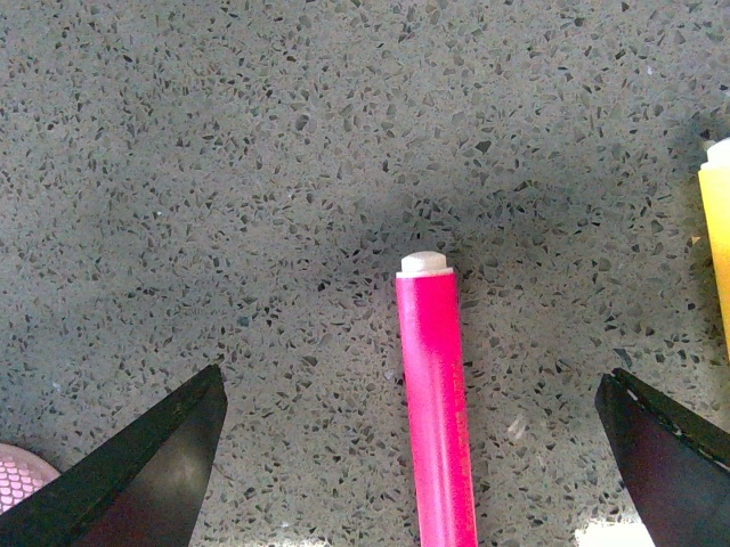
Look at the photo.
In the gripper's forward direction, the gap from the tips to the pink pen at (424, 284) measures 2.0 cm.
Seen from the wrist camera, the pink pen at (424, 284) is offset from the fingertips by 0.7 cm right.
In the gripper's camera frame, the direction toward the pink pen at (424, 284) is up.
